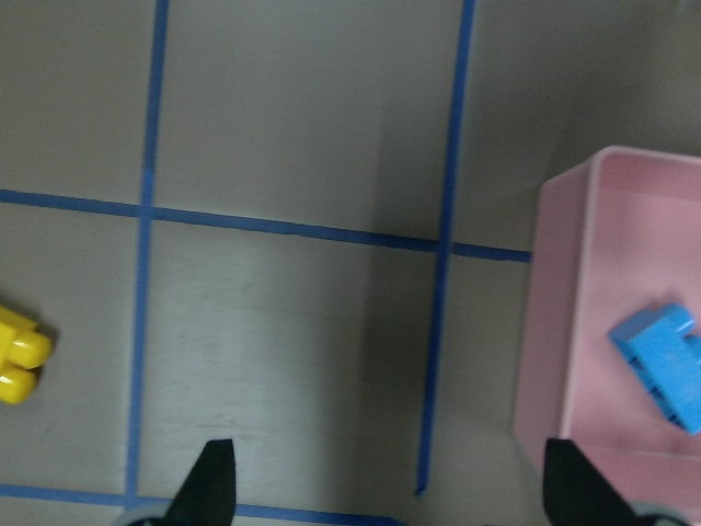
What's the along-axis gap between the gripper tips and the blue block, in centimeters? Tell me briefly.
23.3 cm.
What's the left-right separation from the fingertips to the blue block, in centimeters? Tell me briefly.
Approximately 21.8 cm right.
